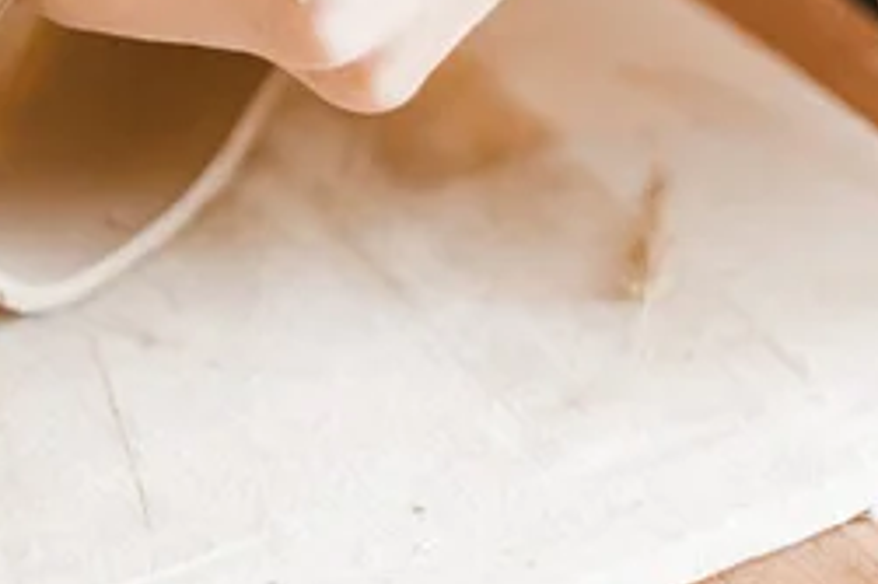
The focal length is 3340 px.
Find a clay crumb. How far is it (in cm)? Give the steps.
Pixel: (645, 243)
Opposite edges: (634, 298), (659, 169)
Span in pixels = sqrt((659 - 634)^2 + (298 - 169)^2) = 131 px
Physical span: about 2.1 cm
Distance = focal length * physical span / span in pixels = 3340 * 2.1 / 131 = 53.5 cm
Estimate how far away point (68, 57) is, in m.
0.581
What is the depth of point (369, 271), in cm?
54.8
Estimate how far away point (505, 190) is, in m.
0.563
